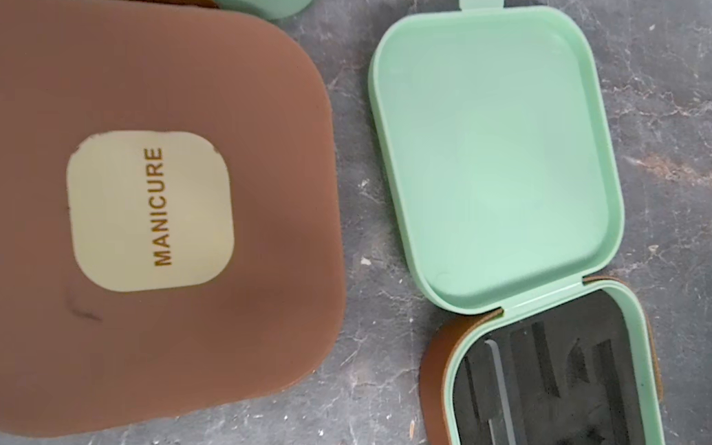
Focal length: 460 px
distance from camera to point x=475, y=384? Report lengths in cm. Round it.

Around 18cm.

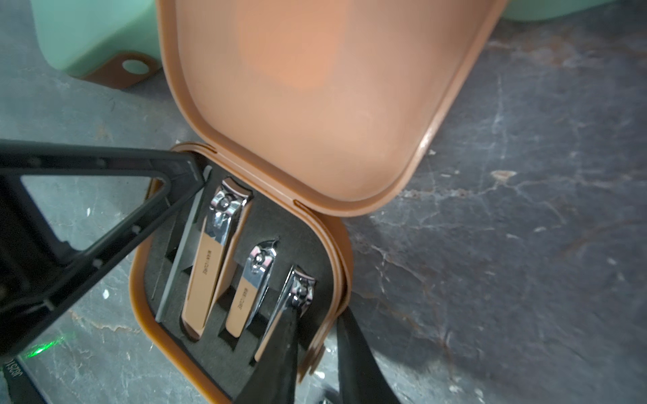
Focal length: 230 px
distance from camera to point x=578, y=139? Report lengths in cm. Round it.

Around 7cm.

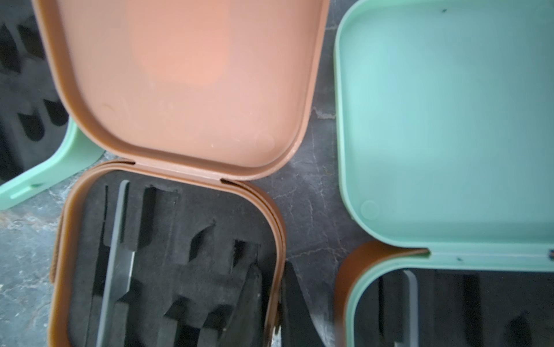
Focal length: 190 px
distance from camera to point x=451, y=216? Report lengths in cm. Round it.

Around 8cm.

